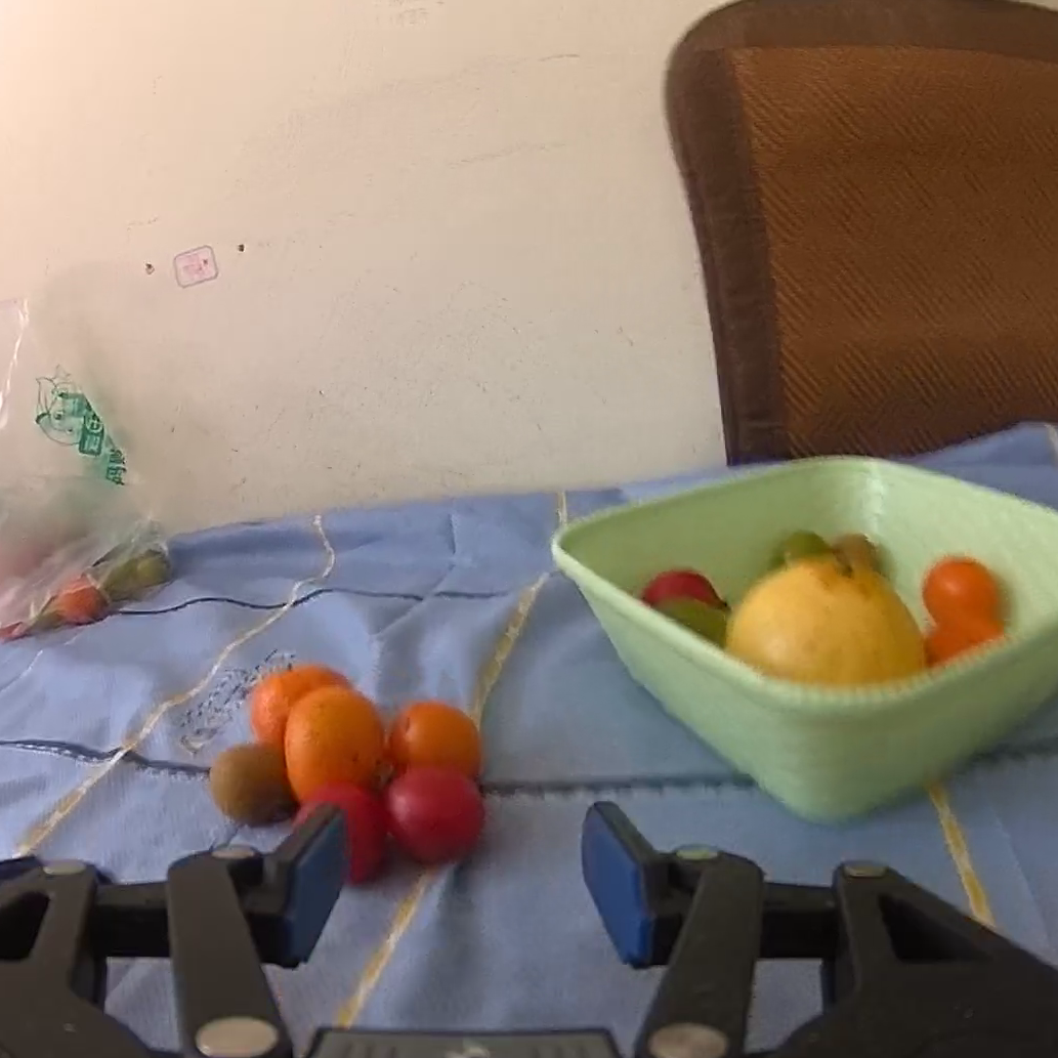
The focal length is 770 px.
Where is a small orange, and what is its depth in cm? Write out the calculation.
Location: (277, 686)
Edge pixels: (252, 729), (321, 666)
Span in pixels = sqrt((321 - 252)**2 + (729 - 666)**2) = 93 px
Real span ~ 3.5 cm
Distance from the camera = focal length * real span / span in pixels = 770 * 3.5 / 93 = 29.0 cm
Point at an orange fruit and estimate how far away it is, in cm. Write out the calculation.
Location: (430, 732)
Edge pixels: (390, 732), (480, 742)
Span in pixels = sqrt((480 - 390)**2 + (742 - 732)**2) = 91 px
Real span ~ 2.8 cm
Distance from the camera = focal length * real span / span in pixels = 770 * 2.8 / 91 = 23.7 cm
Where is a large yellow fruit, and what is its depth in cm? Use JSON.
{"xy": [823, 622], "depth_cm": 19.1}
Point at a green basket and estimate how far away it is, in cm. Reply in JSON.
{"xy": [829, 751], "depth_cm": 17.3}
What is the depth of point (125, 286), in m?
0.476
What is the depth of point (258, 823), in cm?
24.8
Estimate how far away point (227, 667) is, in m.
0.371
